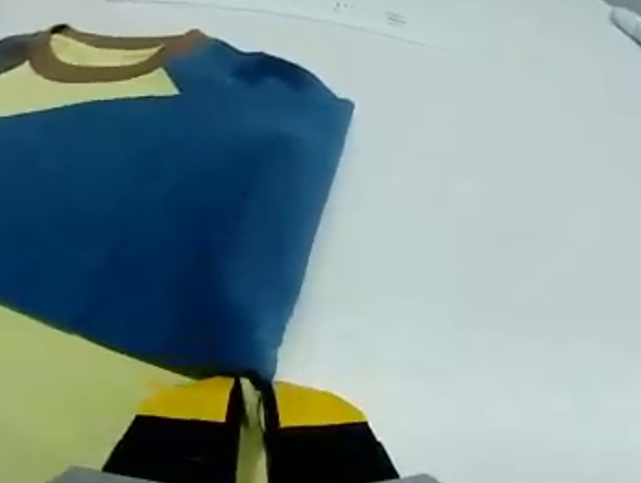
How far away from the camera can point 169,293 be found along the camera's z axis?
123 millimetres

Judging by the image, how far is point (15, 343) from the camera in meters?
0.106

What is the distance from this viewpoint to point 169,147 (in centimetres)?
14.9

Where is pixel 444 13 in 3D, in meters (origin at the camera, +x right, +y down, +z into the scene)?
(0.121, -0.195, 0.294)

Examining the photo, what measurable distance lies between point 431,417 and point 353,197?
98 mm

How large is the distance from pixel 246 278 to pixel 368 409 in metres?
0.061

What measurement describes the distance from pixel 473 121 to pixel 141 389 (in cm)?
21.1

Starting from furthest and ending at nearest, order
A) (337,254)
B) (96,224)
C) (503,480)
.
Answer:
(337,254) → (96,224) → (503,480)

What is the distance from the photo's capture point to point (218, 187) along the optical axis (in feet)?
0.467

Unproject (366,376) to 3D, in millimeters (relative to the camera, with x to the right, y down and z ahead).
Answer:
(17, 47, 130)

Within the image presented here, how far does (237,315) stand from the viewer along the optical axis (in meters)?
0.118

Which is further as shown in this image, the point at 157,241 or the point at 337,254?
the point at 337,254

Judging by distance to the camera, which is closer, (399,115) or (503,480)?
(503,480)

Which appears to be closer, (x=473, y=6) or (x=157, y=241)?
(x=157, y=241)

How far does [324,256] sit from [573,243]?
124mm

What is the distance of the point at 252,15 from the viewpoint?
0.273 meters

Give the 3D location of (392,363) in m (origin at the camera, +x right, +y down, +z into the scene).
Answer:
(0.027, 0.043, 0.133)

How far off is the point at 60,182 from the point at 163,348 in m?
0.085

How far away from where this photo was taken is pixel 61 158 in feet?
0.455

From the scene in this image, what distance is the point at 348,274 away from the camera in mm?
152

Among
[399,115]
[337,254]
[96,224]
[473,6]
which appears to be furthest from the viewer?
[473,6]

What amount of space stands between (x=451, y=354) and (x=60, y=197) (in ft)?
0.541

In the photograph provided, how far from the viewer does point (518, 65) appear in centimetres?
24.9
